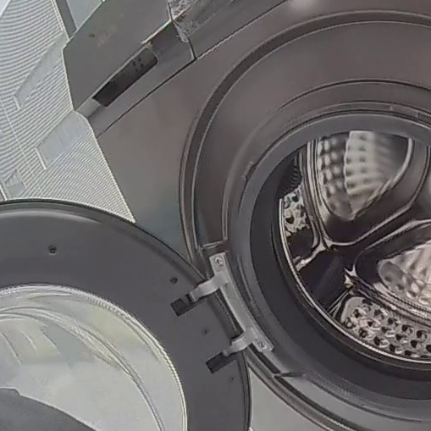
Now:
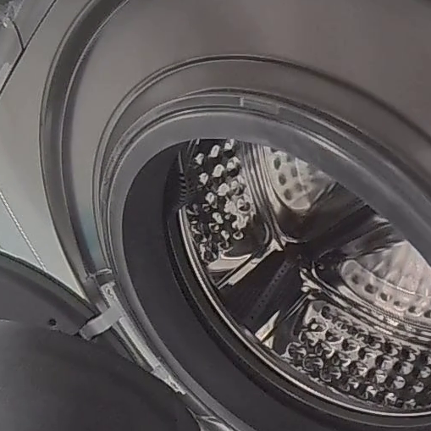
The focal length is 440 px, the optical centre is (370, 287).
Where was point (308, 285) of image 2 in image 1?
[352, 279]
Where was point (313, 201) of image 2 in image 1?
[359, 208]
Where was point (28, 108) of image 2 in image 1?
[183, 107]
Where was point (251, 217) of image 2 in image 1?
[303, 222]
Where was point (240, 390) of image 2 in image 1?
[318, 347]
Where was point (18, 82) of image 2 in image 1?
[177, 86]
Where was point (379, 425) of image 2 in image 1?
out of view
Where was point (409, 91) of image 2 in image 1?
out of view
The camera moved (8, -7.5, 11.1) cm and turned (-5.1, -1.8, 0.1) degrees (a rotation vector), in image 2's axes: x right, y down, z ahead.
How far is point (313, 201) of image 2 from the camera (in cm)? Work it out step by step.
In image 1: (359, 208)
Lens distortion: small
Without the rotation = (359, 208) rotated by (5.1, 1.8, -0.1) degrees = (373, 167)
Shift in x = 373 - 313 = 60 px
Pixels from centre = 373 - 370 = 3 px
Depth = (focal length * move right - pixels from centre * move ahead) / shift = (440 * 8 - 3 * 11.1) / 60 = (3520 - 33.3) / 60 = 3486.7 / 60 = 58.1 cm
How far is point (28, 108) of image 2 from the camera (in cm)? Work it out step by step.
In image 1: (183, 107)
Lens distortion: too large to triangulate
Depth ~ 26.1 cm
